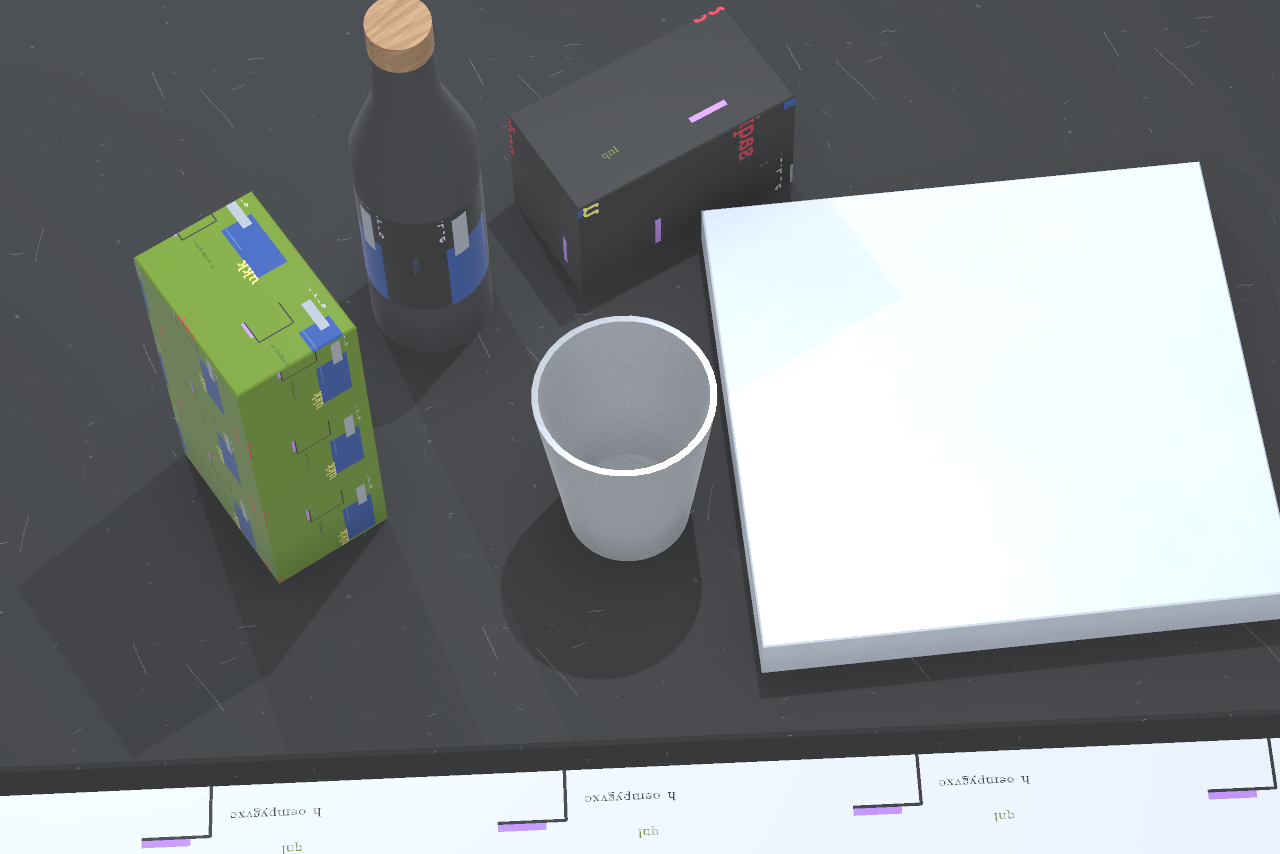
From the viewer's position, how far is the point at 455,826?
2.466 meters

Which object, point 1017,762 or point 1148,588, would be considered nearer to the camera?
point 1148,588

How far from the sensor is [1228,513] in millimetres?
1614

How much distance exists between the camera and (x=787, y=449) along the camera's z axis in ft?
5.364

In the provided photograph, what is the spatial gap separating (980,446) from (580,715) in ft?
0.751

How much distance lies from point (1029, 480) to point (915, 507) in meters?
0.056

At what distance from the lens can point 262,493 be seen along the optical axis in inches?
61.38

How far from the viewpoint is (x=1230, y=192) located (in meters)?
1.737

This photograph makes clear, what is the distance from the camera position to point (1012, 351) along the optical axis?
166.0 cm

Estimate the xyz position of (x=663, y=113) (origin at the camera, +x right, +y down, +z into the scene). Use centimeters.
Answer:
(1.1, -15.2, 167.4)

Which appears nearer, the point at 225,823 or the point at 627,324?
the point at 627,324

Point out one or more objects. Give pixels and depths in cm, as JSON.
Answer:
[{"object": "bottle", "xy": [418, 190], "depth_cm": 157.5}, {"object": "cup", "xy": [625, 423], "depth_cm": 164.3}]

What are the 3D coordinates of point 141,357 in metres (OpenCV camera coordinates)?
(-0.245, -0.034, 1.698)

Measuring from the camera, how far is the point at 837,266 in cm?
168.5

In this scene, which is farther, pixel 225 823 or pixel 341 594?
pixel 225 823

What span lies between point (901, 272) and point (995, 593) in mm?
180

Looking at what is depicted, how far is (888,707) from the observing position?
1598 millimetres

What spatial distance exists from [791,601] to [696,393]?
4.16 inches
